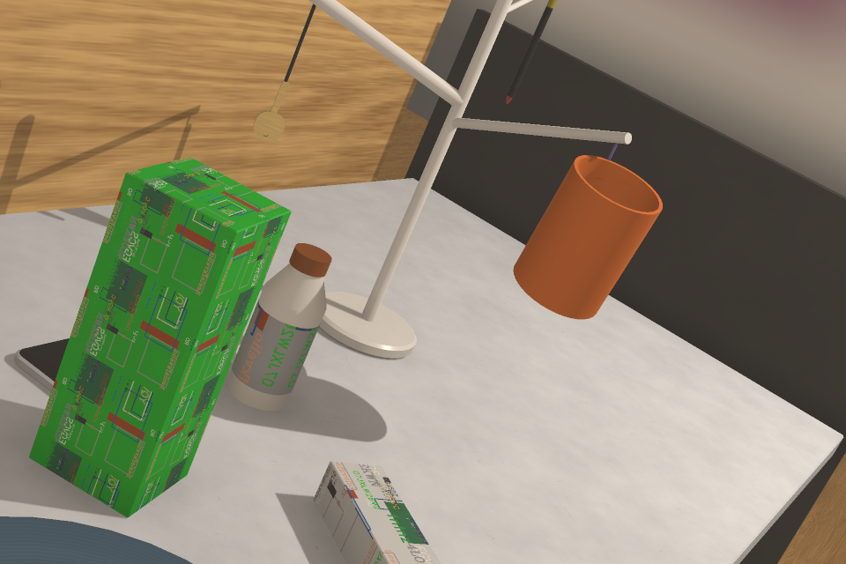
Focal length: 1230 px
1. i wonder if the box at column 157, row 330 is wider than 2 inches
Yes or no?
Yes
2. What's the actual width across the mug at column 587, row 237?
2.9 inches
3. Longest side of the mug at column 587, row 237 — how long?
5.0 inches
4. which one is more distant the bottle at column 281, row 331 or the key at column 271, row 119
The key
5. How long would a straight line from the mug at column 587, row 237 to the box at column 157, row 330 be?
13.5 inches
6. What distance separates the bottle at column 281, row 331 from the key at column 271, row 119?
9.1 inches
